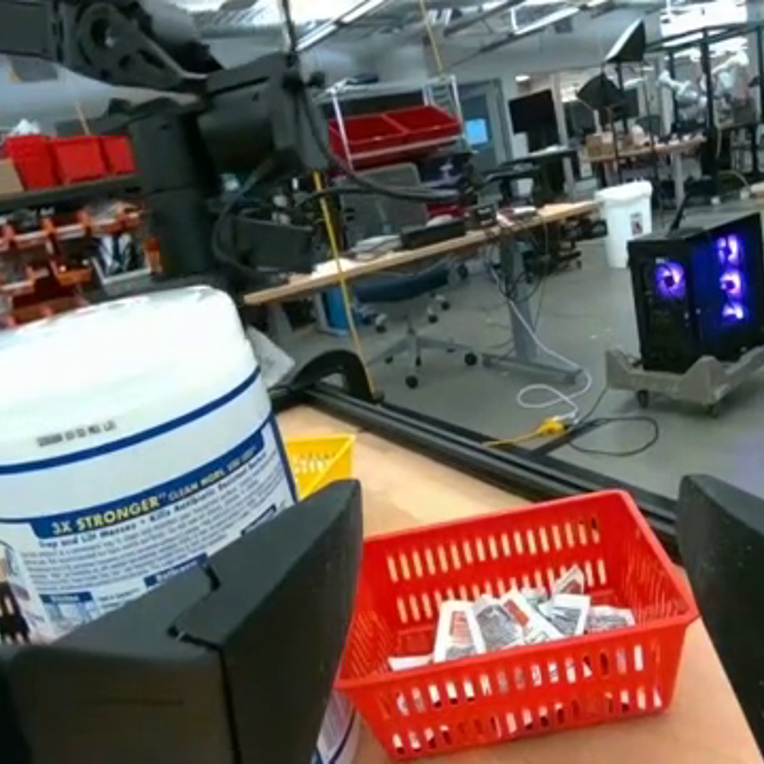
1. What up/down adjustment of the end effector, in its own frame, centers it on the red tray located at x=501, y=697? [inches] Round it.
down 7 in
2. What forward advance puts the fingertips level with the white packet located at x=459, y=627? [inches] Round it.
7 in
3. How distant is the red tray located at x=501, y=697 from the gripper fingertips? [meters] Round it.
0.21 m
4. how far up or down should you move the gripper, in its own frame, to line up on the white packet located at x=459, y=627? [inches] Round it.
down 7 in
